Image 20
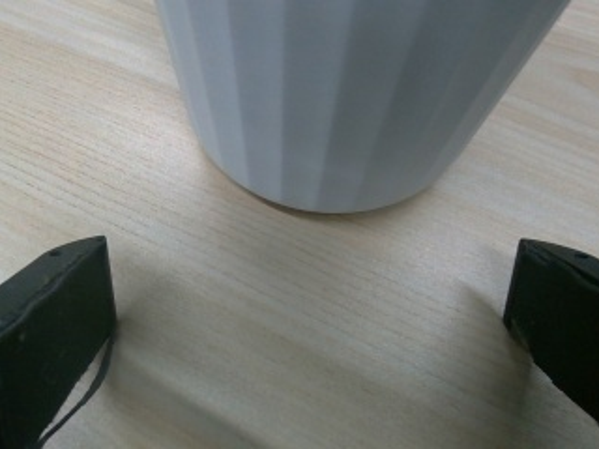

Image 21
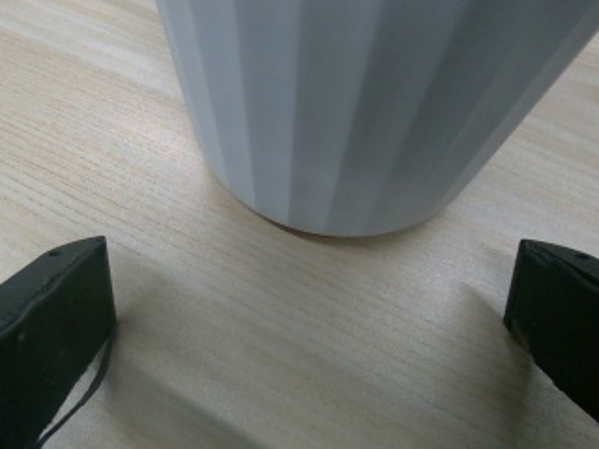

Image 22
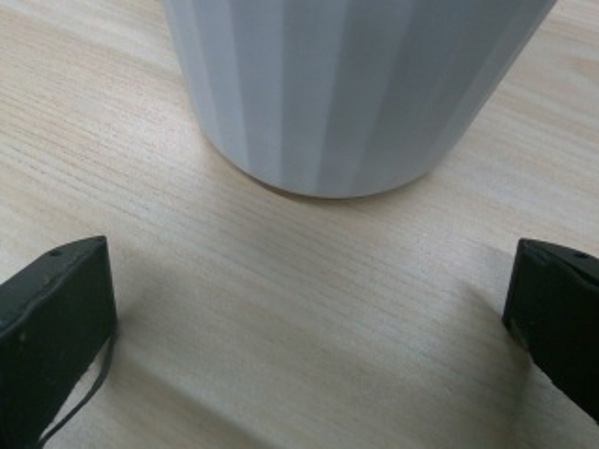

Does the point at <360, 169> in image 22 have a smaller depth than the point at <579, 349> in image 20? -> No
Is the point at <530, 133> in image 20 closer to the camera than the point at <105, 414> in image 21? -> No
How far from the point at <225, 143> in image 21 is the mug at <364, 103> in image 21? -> 3.5cm
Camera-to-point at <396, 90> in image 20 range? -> 6.8cm
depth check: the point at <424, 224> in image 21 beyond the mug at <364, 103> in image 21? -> Yes
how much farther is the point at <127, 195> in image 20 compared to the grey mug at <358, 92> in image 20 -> 4.6cm
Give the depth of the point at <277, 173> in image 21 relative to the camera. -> 8.3cm
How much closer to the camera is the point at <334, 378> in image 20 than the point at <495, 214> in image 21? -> 2.1cm
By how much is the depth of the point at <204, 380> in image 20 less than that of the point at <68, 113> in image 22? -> 3.1cm
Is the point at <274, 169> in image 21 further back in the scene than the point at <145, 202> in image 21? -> No
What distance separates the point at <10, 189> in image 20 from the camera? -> 11.2cm
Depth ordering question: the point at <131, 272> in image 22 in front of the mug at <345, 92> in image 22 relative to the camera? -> No
